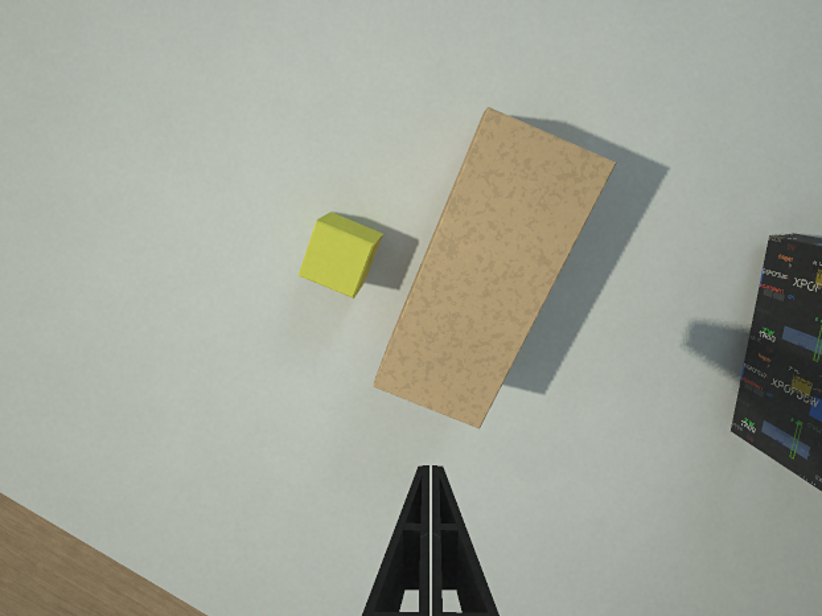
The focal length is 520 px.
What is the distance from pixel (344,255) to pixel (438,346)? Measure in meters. 0.070
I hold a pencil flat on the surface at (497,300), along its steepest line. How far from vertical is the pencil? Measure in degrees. 90
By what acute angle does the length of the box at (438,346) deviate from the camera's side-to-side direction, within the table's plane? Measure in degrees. 68
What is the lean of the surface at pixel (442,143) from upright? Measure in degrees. 90
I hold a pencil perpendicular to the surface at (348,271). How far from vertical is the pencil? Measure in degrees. 0
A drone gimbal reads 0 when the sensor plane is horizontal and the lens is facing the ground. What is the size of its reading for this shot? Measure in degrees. 19
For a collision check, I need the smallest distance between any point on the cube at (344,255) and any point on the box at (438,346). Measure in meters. 0.027
